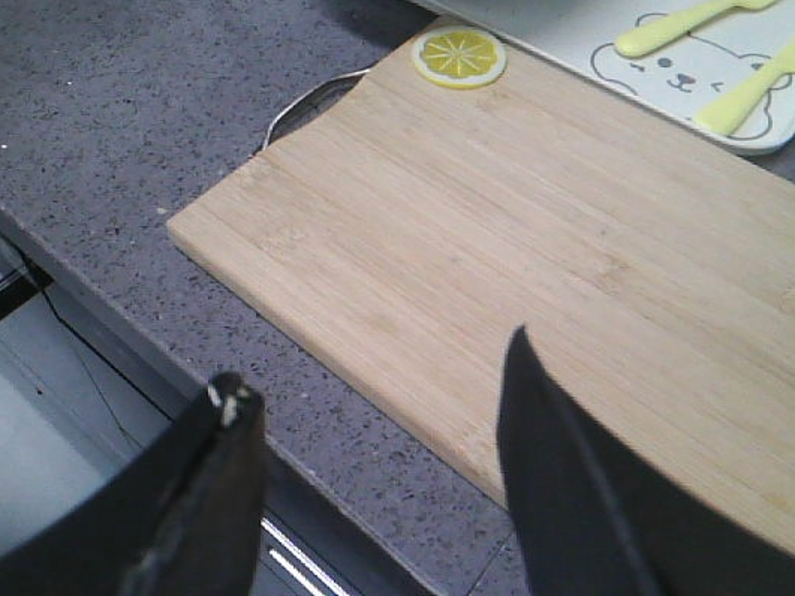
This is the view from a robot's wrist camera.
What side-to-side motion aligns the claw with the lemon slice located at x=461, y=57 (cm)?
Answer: right 5.5
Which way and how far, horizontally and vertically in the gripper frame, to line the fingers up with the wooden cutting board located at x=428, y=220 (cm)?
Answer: right 2.9, then down 6.1
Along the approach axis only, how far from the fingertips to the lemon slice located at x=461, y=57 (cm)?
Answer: 36.1
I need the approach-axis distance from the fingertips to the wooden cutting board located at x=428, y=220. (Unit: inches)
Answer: 10.0
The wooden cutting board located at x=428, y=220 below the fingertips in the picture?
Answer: no
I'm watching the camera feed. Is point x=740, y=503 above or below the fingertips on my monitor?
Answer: below
